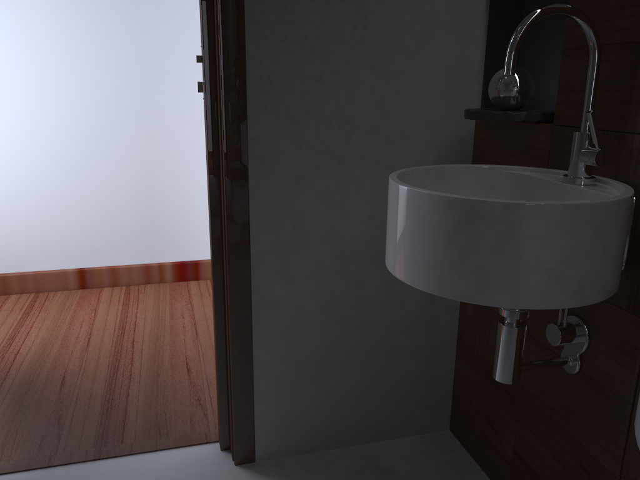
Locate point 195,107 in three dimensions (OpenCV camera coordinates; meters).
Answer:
(-0.62, -0.66, 2.79)

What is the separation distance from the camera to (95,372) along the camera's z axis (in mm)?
2038

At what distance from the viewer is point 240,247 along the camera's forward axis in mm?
1391

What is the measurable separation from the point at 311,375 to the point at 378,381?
0.21 metres

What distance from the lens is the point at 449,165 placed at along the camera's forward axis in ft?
3.87

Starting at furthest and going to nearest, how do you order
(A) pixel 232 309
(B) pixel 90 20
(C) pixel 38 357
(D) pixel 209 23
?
(B) pixel 90 20 → (C) pixel 38 357 → (A) pixel 232 309 → (D) pixel 209 23

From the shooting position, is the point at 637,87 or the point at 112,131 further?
the point at 112,131

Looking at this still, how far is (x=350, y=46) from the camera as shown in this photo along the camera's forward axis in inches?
52.5

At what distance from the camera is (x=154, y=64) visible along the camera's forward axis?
2.68 metres

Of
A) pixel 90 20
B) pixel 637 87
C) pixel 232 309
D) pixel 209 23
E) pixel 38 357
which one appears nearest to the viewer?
pixel 637 87

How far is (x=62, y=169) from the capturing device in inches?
106

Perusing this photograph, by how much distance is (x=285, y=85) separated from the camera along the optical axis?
4.32 feet

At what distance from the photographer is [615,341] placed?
1.04m

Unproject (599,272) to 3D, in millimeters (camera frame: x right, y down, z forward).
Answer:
(434, 51, 859)

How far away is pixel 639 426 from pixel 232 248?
1017 millimetres

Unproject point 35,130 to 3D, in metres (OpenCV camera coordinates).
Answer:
(-1.35, -0.52, 2.62)

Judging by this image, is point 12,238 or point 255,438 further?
point 12,238

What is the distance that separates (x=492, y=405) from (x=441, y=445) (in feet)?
0.87

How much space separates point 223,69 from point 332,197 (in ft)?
1.34

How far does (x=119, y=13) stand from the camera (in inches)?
102

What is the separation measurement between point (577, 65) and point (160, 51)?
2.11 metres

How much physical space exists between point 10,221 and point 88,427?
143 centimetres

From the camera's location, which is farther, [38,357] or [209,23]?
[38,357]
